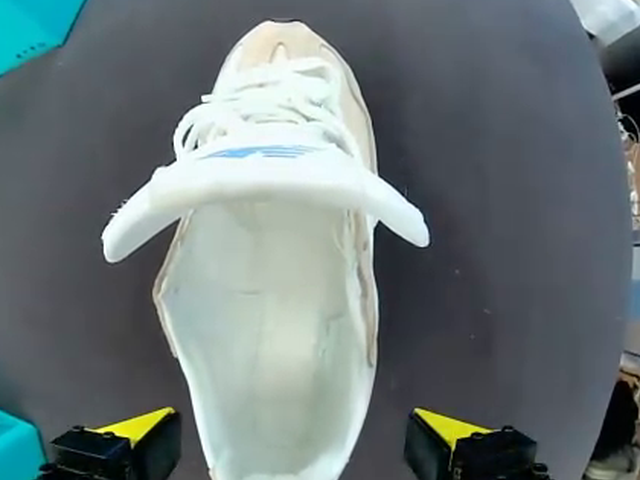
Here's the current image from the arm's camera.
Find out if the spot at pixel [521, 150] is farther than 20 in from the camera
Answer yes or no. No.
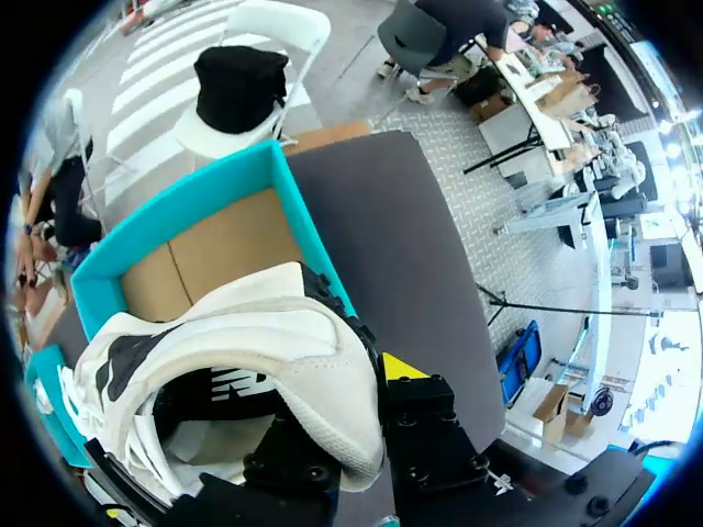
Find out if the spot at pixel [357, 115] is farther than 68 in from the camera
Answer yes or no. No.
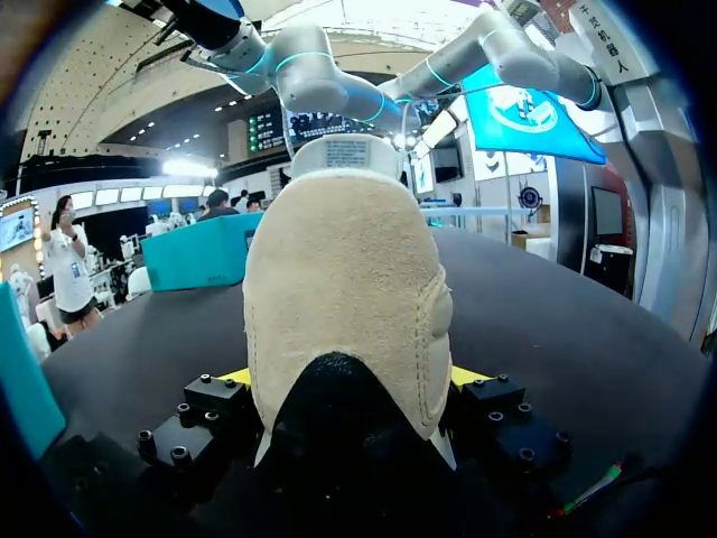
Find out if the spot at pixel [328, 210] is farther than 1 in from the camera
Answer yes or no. Yes.
